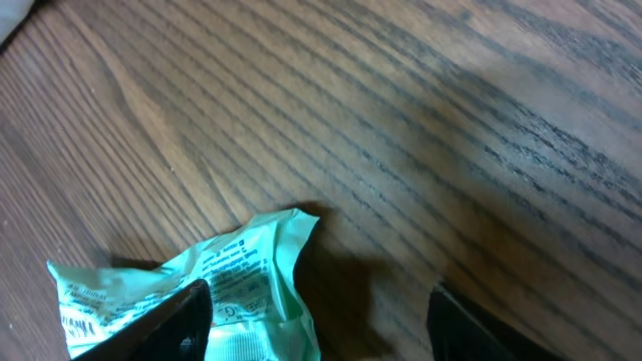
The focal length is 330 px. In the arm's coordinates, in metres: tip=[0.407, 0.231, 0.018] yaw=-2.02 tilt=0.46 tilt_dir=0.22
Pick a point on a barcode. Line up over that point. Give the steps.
Barcode: pixel (78, 327)
Spot straight below the gripper: (337, 270)
Gap right in the image ≈ -0.092 m
Gap up in the image ≈ -0.022 m
Image right, in the arm's axes = (cos(yaw), sin(yaw)) = (cos(-2.02), sin(-2.02)) = (-0.434, -0.901)
Image up, in the arm's axes = (-sin(yaw), cos(yaw)) = (0.901, -0.434)
Move = gap right × image right + gap up × image up = -0.092 × (-0.434, -0.901) + (-0.022) × (0.901, -0.434) = (0.020, 0.092) m
Goal = tip + move = (0.407, 0.231) + (0.020, 0.092) = (0.427, 0.323) m
Length of the move = √(0.020² + 0.092²) = 0.094 m
Lined up before the move (within 0.02 m)? 0.094 ≥ 0.02, so no
